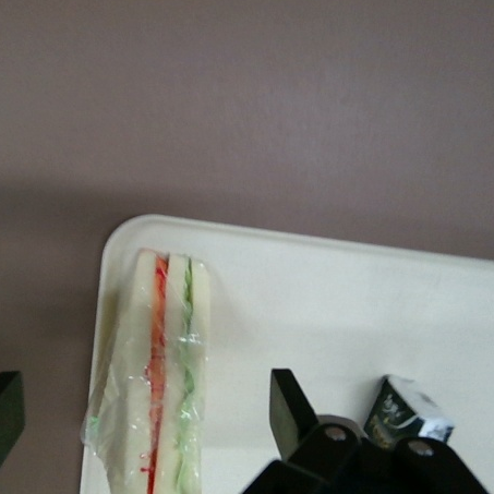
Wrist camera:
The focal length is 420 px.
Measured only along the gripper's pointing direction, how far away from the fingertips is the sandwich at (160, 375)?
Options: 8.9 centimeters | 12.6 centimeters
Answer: 8.9 centimeters
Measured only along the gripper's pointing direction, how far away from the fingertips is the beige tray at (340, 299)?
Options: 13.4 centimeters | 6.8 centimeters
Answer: 13.4 centimeters
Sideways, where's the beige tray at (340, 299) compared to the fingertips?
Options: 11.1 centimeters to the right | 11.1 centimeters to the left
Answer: 11.1 centimeters to the right
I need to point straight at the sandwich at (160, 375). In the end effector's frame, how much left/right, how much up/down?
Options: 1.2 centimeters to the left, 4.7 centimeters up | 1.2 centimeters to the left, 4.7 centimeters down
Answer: 1.2 centimeters to the left, 4.7 centimeters down
